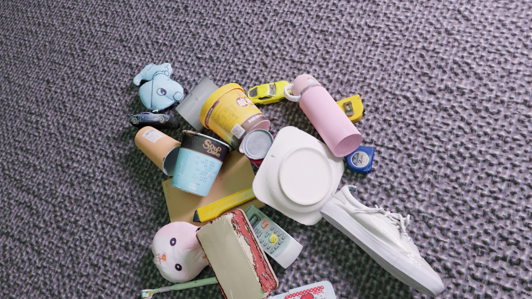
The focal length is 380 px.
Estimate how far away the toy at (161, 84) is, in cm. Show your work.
Edges: (148, 64), (168, 107)
True span ~ 11.9 cm
Span in the image = sqrt((168 - 148)**2 + (107 - 64)**2) = 47 px
Distance from the camera = focal length * true span / span in the image = 380 * 11.9 / 47 = 96.2 cm
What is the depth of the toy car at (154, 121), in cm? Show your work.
Edges: (128, 119), (178, 122)
True span ~ 11.9 cm
Span in the image = sqrt((178 - 128)**2 + (122 - 119)**2) = 50 px
Distance from the camera = focal length * true span / span in the image = 380 * 11.9 / 50 = 90.4 cm
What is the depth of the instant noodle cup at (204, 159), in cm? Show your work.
Edges: (206, 135), (187, 192)
True span ~ 12.7 cm
Span in the image = sqrt((206 - 187)**2 + (192 - 135)**2) = 60 px
Distance from the camera = focal length * true span / span in the image = 380 * 12.7 / 60 = 80.4 cm
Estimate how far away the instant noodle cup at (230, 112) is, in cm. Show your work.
Edges: (229, 83), (267, 130)
True span ~ 13.2 cm
Span in the image = sqrt((267 - 229)**2 + (130 - 83)**2) = 60 px
Distance from the camera = focal length * true span / span in the image = 380 * 13.2 / 60 = 83.6 cm
